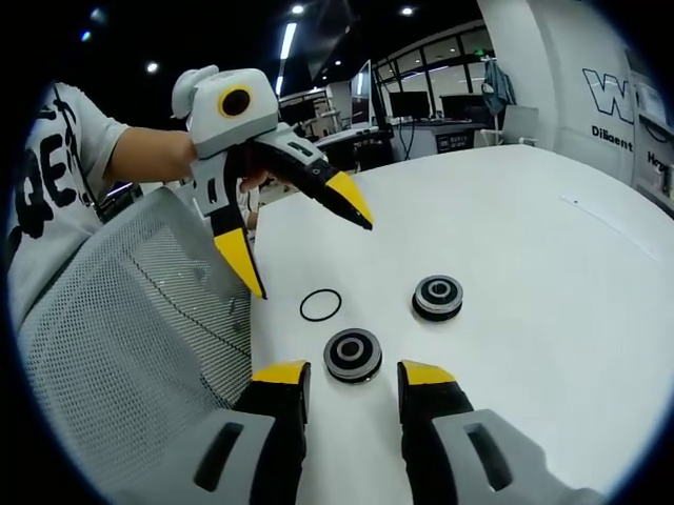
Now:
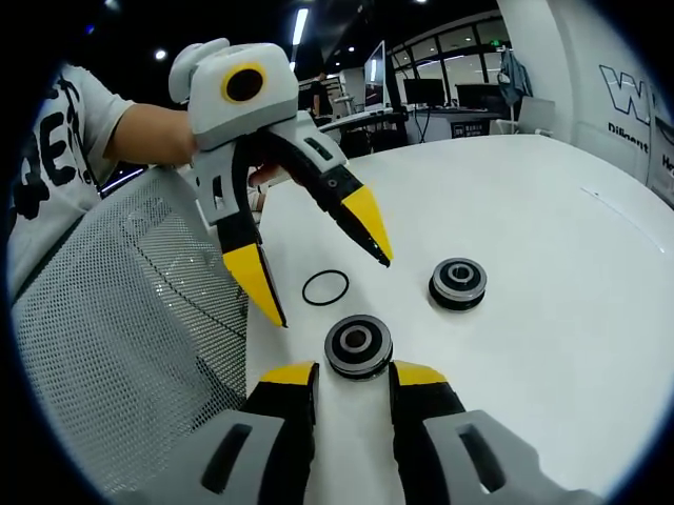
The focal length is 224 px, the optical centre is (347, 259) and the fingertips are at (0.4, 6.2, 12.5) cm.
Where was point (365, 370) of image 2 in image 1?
[359, 375]
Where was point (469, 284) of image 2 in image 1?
[447, 298]
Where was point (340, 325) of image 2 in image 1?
[337, 337]
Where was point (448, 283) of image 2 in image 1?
[428, 298]
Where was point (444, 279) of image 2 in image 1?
[425, 295]
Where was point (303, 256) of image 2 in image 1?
[298, 274]
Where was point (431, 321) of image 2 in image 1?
[414, 331]
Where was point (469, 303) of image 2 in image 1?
[448, 314]
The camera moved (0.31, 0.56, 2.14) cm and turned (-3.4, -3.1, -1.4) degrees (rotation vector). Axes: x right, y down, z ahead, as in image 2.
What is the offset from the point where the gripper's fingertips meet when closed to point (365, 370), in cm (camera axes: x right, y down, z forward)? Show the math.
In image 1: (359, 375)
Lens distortion: too large to triangulate
Depth ≈ 11.3 cm
Right of the camera ≈ 1.0 cm
Down from the camera ≈ 6.2 cm
From the fingertips = (right, down, depth) - fingertips = (1.0, 6.2, 11.3) - (0.4, 6.2, 12.5) = (0.6, 0.0, -1.2) cm
If I closed now, would that point be between the fingertips? yes
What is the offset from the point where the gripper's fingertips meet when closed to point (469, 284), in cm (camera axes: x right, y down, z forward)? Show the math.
In image 1: (447, 298)
Lens distortion: too large to triangulate
Depth ≈ 13.7 cm
Right of the camera ≈ 8.3 cm
Down from the camera ≈ 1.8 cm
From the fingertips = (right, down, depth) - fingertips = (8.3, 1.8, 13.7) - (0.4, 6.2, 12.5) = (7.9, -4.4, 1.2) cm
If I closed now, would that point be between the fingertips? no
